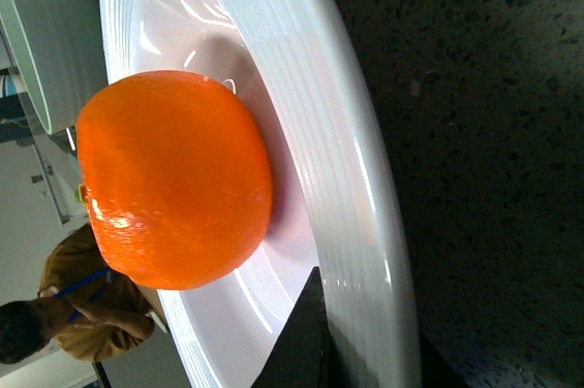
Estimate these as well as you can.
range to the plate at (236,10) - 7.5 cm
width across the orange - 5.5 cm
